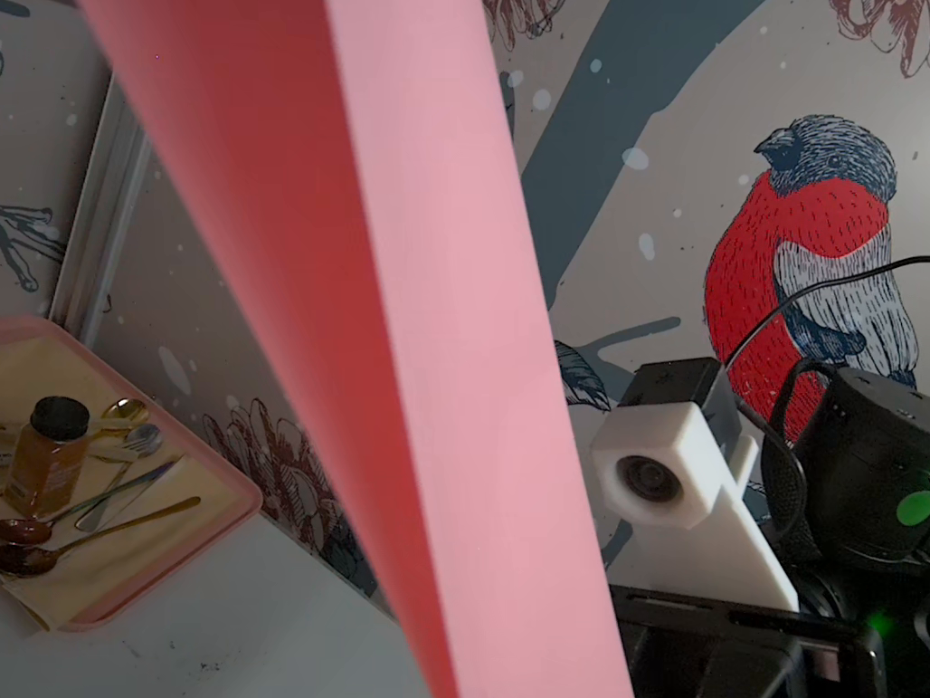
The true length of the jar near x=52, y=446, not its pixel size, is 11.2 centimeters.
